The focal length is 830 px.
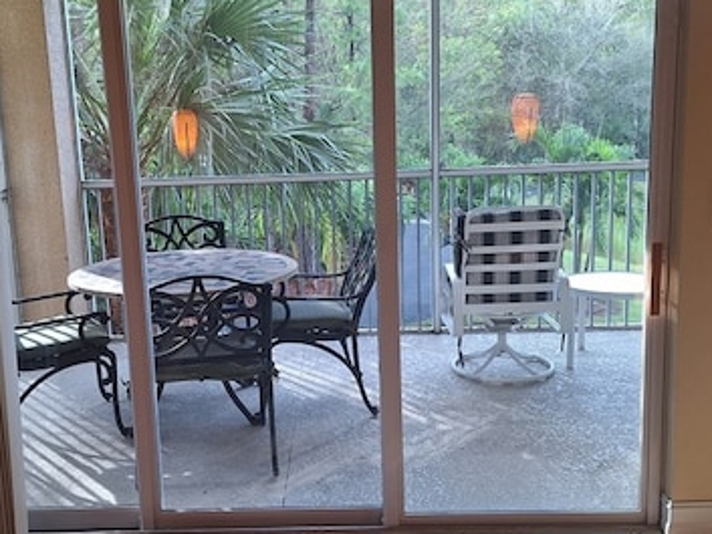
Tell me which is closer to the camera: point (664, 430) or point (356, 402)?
point (664, 430)

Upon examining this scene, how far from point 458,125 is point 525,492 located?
1.30 metres

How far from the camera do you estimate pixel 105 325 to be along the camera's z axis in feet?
10.4

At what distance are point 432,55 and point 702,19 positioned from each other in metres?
0.81

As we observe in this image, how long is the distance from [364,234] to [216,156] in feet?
1.85

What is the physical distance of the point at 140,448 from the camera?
8.91 feet

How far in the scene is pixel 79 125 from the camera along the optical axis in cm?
276

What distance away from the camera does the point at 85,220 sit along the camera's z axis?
2968 millimetres

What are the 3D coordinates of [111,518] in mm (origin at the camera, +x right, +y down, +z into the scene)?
(-833, 860, 2793)

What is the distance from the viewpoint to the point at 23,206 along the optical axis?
9.84 feet

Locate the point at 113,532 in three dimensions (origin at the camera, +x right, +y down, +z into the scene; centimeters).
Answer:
(-81, 89, 274)

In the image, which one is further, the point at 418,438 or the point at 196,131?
the point at 418,438

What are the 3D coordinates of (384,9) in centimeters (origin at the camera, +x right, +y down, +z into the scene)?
(8, -77, 249)

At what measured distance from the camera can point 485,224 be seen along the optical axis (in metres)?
3.58

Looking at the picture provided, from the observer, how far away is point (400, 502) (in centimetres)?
275

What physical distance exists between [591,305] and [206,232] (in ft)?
5.67

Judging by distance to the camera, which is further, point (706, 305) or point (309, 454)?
point (309, 454)

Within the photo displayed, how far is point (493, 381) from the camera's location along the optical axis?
3665 millimetres

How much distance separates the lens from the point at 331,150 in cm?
277

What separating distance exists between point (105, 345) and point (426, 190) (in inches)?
53.6

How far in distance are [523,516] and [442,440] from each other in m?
0.55
